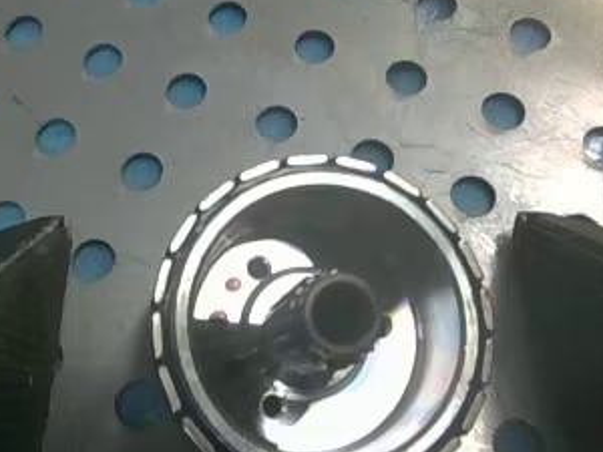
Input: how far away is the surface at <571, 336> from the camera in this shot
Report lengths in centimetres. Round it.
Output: 10 centimetres
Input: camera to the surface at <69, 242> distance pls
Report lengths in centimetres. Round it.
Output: 11 centimetres
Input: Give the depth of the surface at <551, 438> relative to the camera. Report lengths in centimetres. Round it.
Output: 11 centimetres
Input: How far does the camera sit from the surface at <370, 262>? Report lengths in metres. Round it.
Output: 0.10 metres
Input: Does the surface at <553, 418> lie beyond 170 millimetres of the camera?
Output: nope
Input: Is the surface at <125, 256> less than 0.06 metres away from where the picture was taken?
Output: nope
